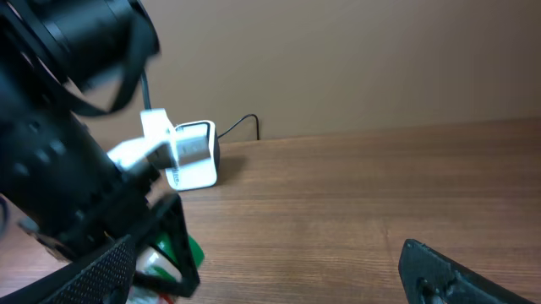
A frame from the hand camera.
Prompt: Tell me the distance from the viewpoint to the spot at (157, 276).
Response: About 179 mm.

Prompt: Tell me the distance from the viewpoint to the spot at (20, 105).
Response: About 142 mm.

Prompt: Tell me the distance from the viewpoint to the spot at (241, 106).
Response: About 616 mm.

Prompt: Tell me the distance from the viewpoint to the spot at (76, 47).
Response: About 149 mm.

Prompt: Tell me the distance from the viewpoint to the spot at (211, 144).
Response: About 497 mm.

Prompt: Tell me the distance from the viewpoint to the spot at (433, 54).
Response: About 513 mm.

